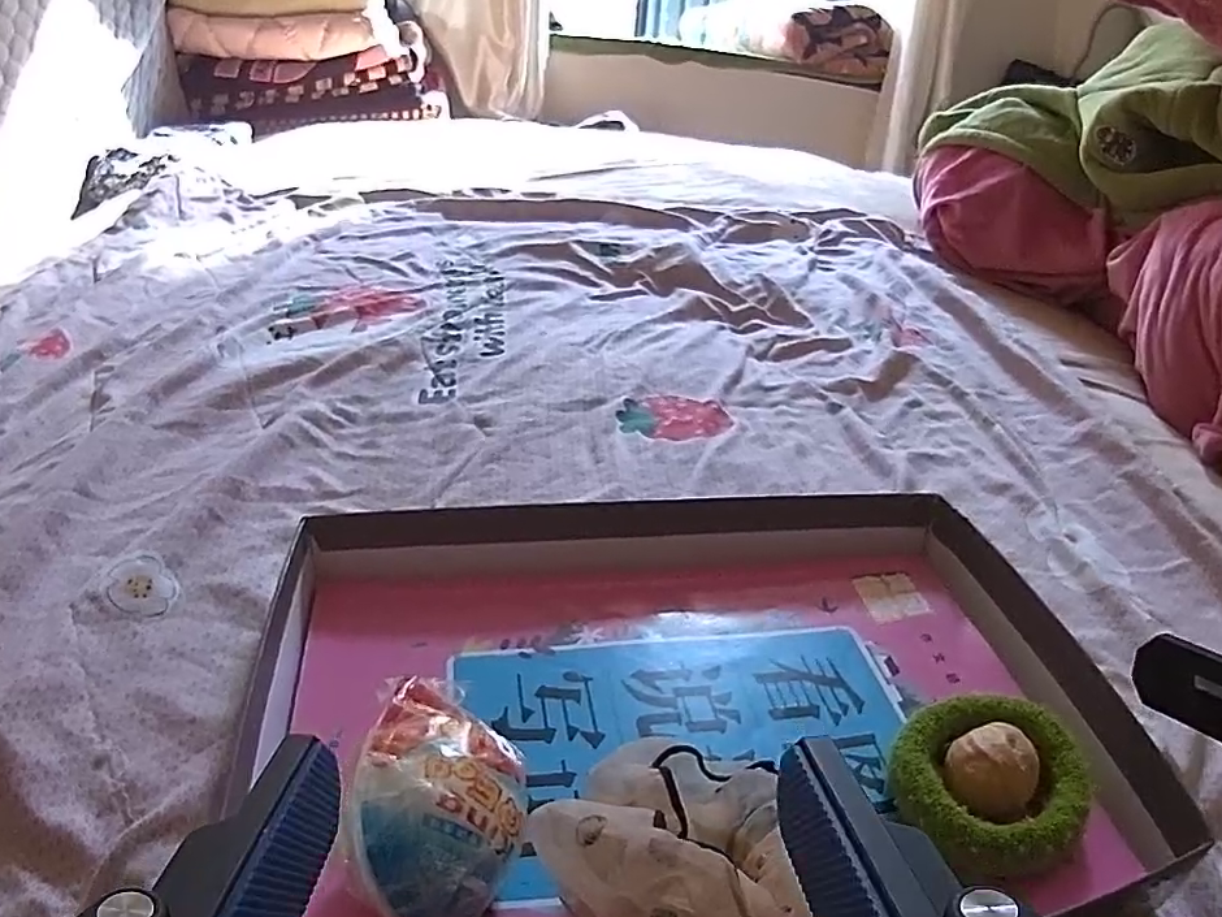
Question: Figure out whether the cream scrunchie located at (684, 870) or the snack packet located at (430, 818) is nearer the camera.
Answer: The cream scrunchie.

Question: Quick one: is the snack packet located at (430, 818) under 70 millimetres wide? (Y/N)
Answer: Y.

